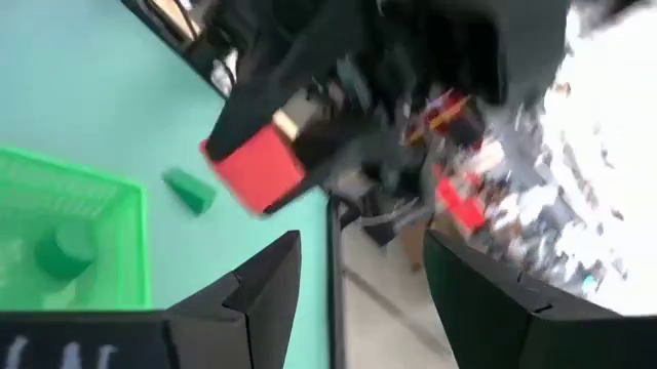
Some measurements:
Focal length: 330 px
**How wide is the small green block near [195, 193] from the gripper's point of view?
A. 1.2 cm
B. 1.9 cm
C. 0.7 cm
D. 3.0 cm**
D

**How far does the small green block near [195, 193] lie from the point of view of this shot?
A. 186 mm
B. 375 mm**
B

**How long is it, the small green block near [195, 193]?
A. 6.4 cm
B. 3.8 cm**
A

